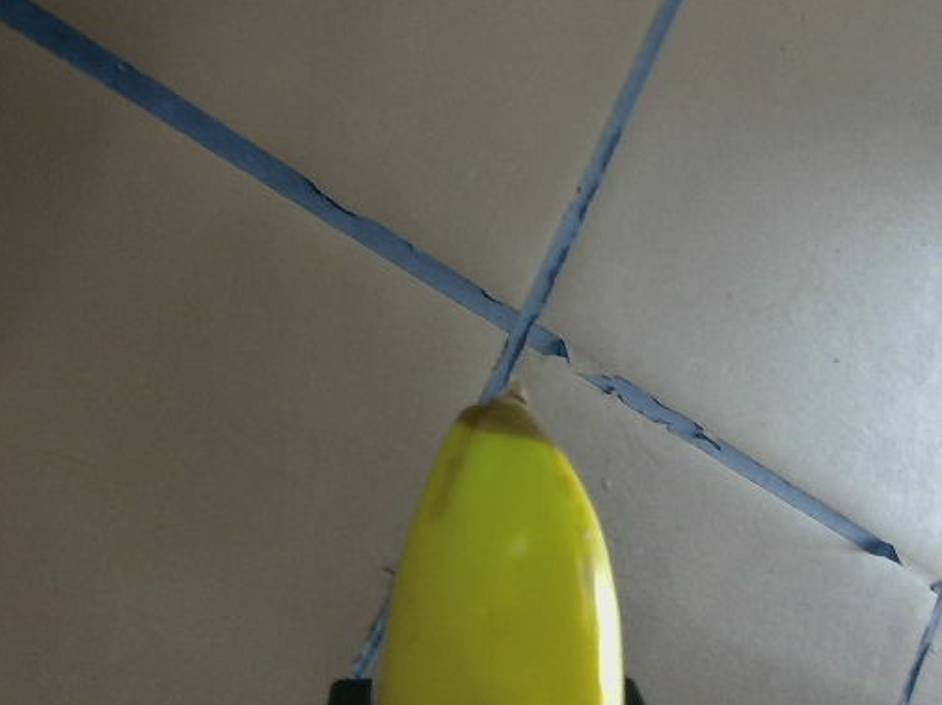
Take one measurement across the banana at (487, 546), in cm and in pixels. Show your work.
Real size ~ 3.3 cm
Endpoints: (406, 546), (604, 546)
Size in the image = 604 - 406 = 198 px
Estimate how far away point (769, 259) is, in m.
0.44
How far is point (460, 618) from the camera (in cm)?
13.3
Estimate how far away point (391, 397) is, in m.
0.34
